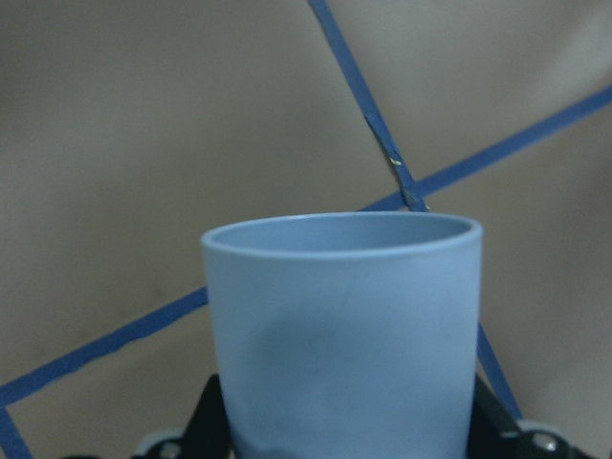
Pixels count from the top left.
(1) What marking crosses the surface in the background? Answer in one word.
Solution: Lines
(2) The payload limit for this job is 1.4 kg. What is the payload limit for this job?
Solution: 1.4 kg
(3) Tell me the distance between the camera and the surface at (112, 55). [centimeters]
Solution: 23.1 centimetres
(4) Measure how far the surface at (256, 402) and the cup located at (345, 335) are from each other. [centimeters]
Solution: 3.4 centimetres
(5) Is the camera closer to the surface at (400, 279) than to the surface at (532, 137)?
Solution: Yep
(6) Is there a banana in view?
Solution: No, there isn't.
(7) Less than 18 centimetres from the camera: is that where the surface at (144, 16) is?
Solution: Nope
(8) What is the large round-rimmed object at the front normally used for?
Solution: It is normally used for holding drinks.
